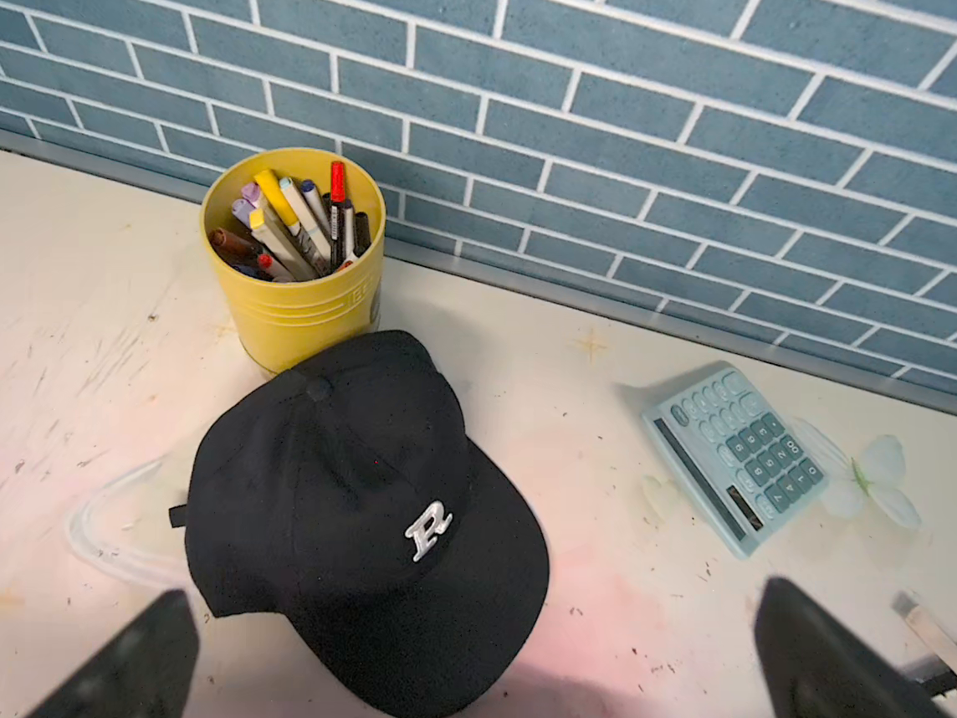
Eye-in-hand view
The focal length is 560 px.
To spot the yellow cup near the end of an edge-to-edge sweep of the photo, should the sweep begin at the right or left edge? right
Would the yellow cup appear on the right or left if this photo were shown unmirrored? left
